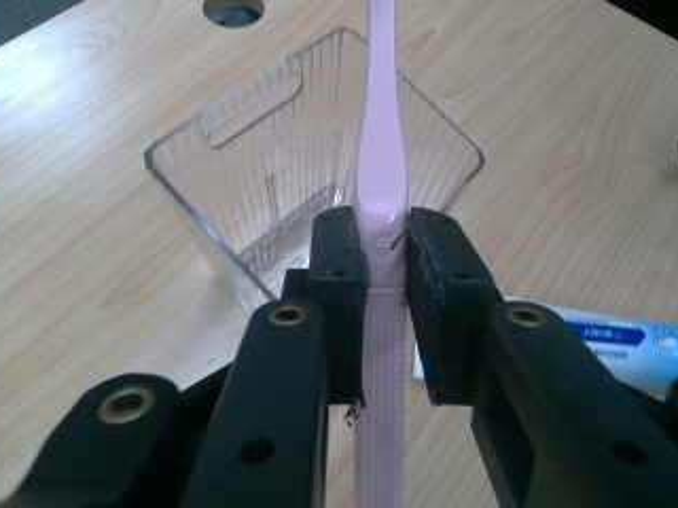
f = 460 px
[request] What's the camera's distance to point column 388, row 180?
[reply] 103 mm
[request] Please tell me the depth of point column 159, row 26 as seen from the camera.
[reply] 355 mm
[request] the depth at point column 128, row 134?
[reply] 311 mm
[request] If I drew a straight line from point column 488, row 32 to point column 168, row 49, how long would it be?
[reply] 260 mm
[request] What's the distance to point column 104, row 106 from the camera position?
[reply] 320 mm
